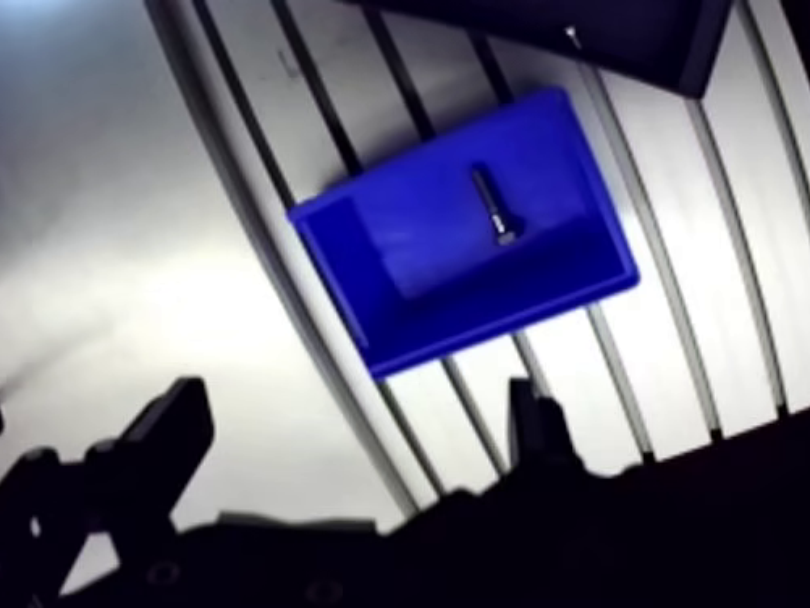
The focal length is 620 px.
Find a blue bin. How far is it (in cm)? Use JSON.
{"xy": [435, 290], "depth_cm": 38.4}
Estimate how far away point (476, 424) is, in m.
0.421
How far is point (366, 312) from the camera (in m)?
0.368
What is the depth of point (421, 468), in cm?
43.7
